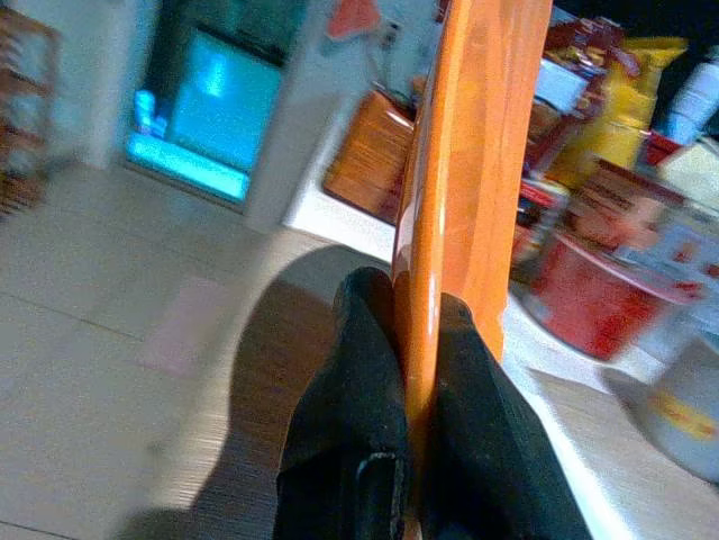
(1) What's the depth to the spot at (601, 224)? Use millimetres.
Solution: I'd say 450 mm.
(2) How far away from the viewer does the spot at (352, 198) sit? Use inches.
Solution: About 19.8 in from the camera.
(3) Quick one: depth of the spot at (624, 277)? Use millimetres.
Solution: The depth is 390 mm.
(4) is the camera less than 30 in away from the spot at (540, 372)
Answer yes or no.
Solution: yes
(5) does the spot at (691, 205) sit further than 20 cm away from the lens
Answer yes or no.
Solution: yes
